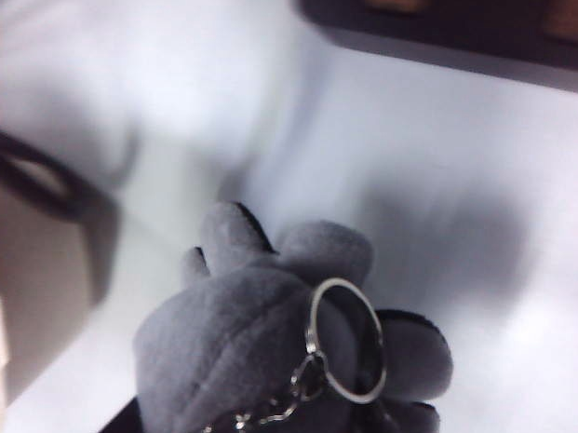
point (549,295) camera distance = 13.4 cm
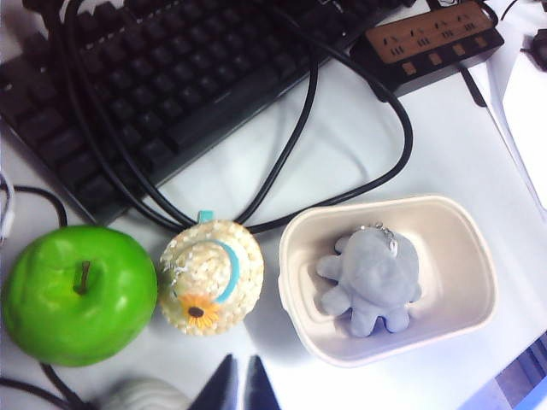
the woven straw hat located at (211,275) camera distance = 23.2 cm
